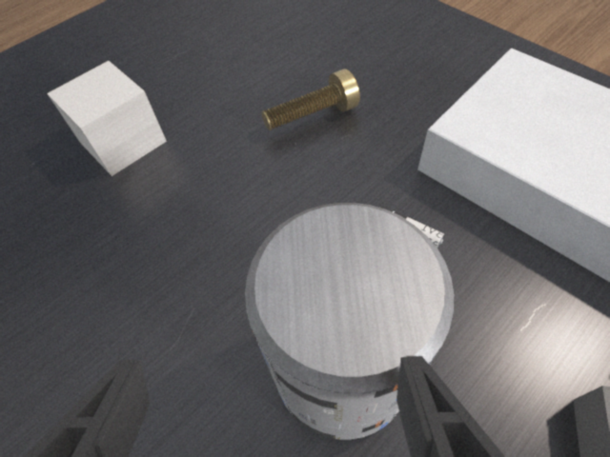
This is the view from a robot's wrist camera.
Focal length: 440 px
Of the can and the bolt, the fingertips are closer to the can.
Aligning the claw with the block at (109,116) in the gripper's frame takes 12 cm to the left and 4 cm up.
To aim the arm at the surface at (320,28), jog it 3 cm to the right and 10 cm up.
